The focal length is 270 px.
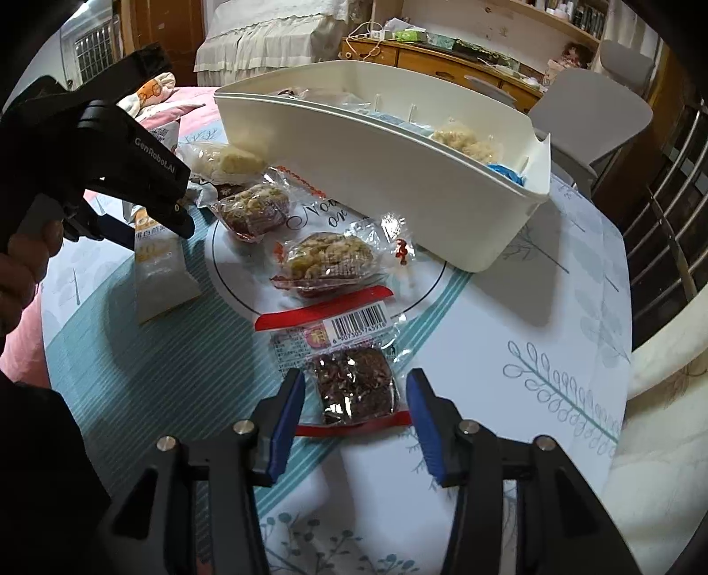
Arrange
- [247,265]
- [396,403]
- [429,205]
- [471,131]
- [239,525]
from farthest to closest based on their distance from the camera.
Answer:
1. [471,131]
2. [247,265]
3. [429,205]
4. [396,403]
5. [239,525]

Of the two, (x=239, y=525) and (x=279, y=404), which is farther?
(x=279, y=404)

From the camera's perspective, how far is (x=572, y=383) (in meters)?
0.15

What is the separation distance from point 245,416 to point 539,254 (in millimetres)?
274

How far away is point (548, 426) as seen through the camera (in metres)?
0.14

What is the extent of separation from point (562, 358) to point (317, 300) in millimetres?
189

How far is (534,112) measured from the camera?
0.64 metres

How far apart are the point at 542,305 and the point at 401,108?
330 mm

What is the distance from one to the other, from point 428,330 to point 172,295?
17.1cm

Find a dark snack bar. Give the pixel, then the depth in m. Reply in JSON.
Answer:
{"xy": [354, 389], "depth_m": 0.136}

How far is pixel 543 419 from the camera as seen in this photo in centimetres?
13.8

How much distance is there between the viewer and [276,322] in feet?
0.53

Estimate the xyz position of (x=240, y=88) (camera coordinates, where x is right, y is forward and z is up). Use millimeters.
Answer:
(-128, 208, 239)

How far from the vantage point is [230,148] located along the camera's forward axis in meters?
0.20

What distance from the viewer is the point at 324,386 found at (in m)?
0.14

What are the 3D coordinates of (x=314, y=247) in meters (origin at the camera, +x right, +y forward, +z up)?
(-0.024, 0.156, 0.033)

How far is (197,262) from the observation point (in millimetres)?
181

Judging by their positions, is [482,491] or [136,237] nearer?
[482,491]
